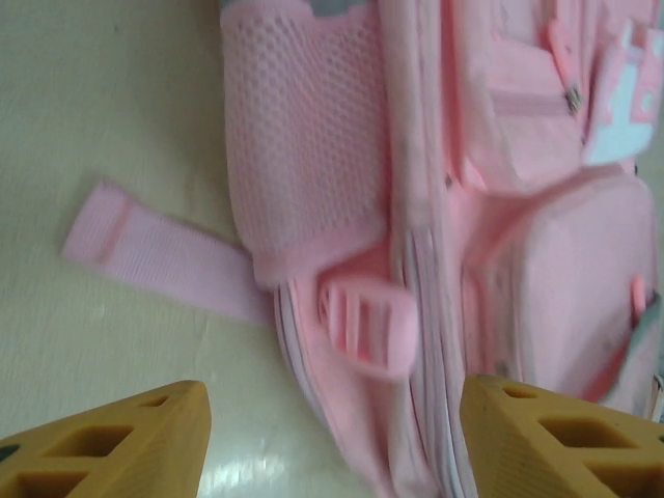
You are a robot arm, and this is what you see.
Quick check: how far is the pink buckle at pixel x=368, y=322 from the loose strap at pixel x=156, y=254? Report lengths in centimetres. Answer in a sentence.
The distance of the pink buckle at pixel x=368, y=322 from the loose strap at pixel x=156, y=254 is about 7.7 centimetres.
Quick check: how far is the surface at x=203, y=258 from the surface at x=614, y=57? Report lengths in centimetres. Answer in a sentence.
The distance of the surface at x=203, y=258 from the surface at x=614, y=57 is about 25.1 centimetres.
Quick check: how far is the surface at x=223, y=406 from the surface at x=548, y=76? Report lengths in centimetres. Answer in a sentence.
The distance of the surface at x=223, y=406 from the surface at x=548, y=76 is about 20.0 centimetres.
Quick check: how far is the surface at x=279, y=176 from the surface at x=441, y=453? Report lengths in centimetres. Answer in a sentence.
The distance of the surface at x=279, y=176 from the surface at x=441, y=453 is about 11.5 centimetres.
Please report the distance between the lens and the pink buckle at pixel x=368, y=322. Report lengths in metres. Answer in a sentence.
In camera coordinates, the pink buckle at pixel x=368, y=322 has a depth of 0.134 metres.
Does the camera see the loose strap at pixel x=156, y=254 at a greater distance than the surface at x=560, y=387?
No.
